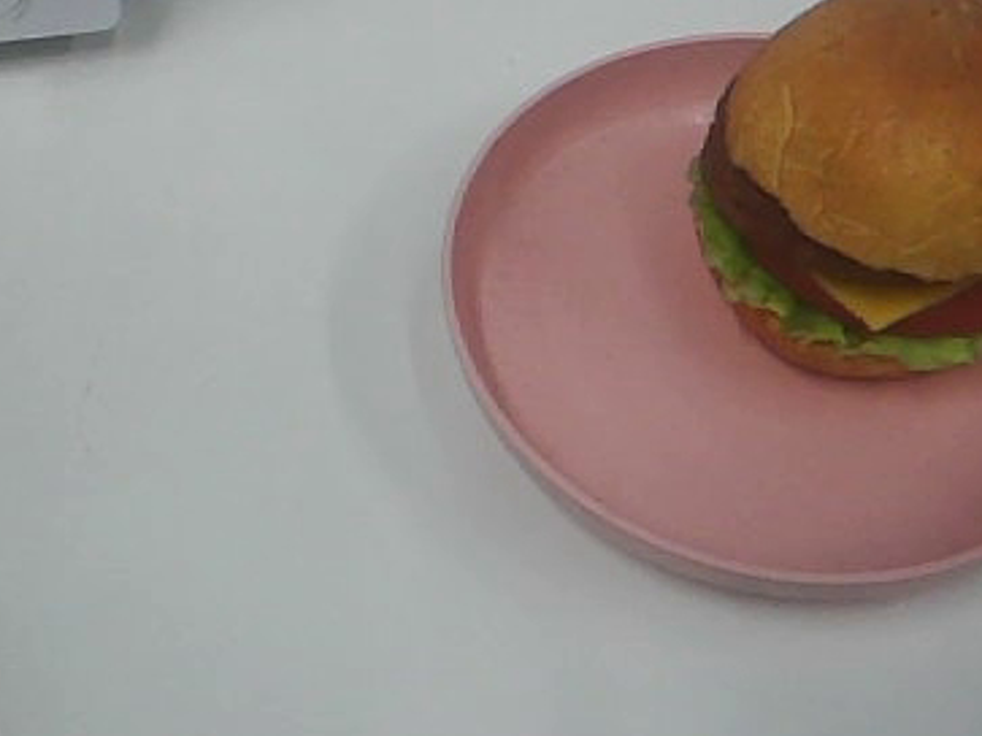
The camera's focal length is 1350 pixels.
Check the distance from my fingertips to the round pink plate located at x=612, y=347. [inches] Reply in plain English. The round pink plate located at x=612, y=347 lies roughly 11.9 inches from the fingertips.
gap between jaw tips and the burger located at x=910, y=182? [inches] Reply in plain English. The distance separating the burger located at x=910, y=182 from the fingertips is 10.5 inches.
